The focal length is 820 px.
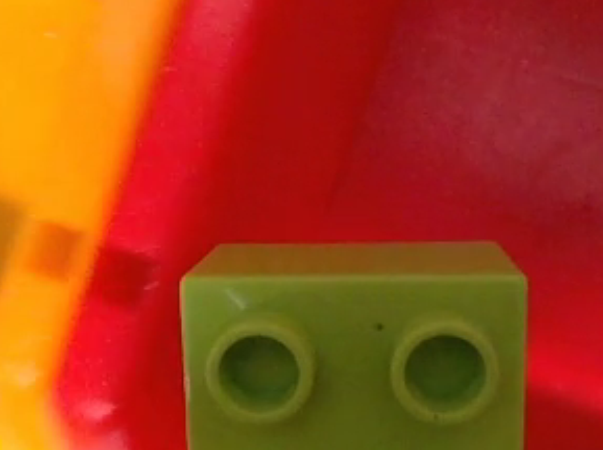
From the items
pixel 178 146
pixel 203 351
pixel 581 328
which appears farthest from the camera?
pixel 581 328

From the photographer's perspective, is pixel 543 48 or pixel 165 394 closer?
pixel 165 394

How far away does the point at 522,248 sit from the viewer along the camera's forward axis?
160 millimetres

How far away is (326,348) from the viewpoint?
7.2 centimetres

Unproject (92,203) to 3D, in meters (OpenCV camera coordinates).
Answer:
(-0.024, -0.003, 0.097)

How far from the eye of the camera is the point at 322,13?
12.0 centimetres

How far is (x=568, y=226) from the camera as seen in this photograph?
0.519 ft

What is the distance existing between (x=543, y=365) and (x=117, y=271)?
95 millimetres

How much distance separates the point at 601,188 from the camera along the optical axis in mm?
157

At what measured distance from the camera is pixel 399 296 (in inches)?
2.80

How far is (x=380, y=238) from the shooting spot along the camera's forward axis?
0.17m

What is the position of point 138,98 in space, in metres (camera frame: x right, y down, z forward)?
(-0.019, -0.015, 0.097)

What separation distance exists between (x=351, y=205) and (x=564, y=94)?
0.157 ft

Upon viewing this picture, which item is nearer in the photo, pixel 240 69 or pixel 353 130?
pixel 240 69

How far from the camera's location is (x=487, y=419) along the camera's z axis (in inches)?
2.78

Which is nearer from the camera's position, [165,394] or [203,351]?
[203,351]

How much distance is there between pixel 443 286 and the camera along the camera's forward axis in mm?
71

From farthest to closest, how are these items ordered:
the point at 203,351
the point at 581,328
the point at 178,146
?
the point at 581,328, the point at 178,146, the point at 203,351

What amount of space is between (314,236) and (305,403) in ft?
0.30

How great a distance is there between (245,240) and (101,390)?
0.03m

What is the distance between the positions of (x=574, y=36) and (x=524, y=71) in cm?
1.2

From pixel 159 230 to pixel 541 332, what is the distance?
0.09 meters

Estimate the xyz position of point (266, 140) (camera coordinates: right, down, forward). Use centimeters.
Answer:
(-0.5, -1.2, 11.4)
